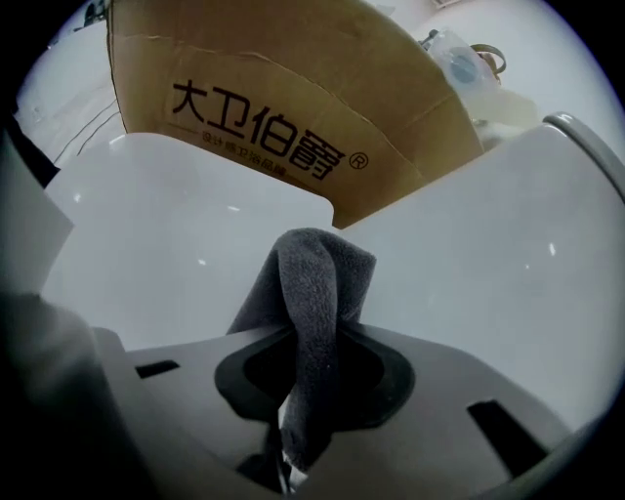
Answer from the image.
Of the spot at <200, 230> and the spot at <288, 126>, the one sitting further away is the spot at <288, 126>.
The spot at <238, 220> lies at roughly 15.2 centimetres from the camera.
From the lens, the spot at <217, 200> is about 14.4 centimetres away.
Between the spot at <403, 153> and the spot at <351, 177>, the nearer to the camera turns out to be the spot at <403, 153>.
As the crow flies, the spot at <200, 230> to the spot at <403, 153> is 31.0 centimetres.
